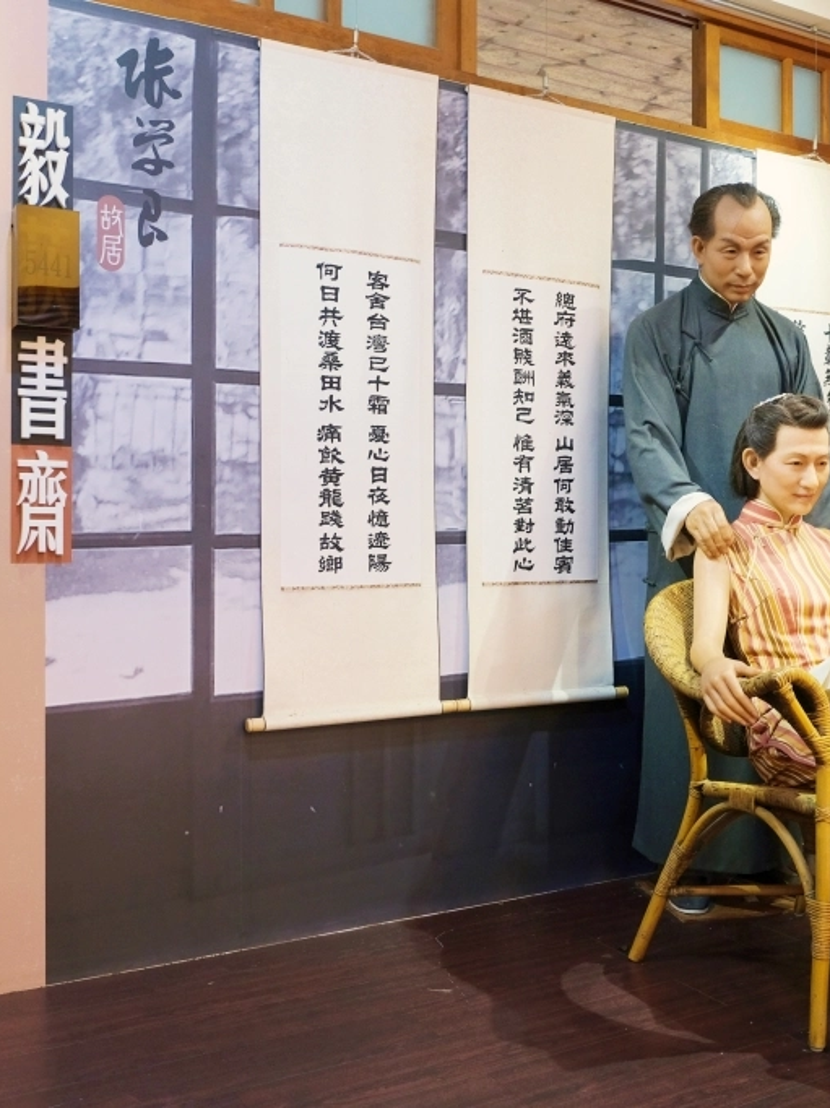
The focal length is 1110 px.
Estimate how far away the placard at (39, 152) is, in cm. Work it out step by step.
Edges: (42, 100), (42, 206)
True size ≈ 19.7 cm
Size in the image = 206 - 100 = 106 px
Depth = focal length * true size / size in the image = 1110 * 19.7 / 106 = 206.3 cm
